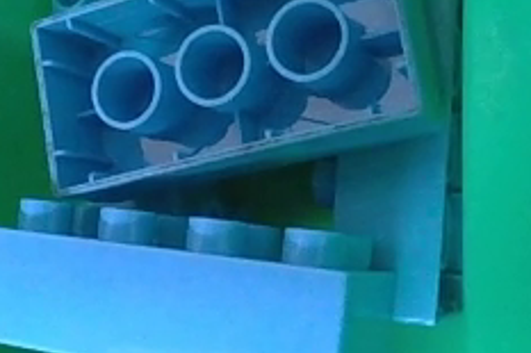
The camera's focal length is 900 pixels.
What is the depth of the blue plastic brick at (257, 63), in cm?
14.9
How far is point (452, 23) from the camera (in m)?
0.146
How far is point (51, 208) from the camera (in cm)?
14.9
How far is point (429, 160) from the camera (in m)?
0.150
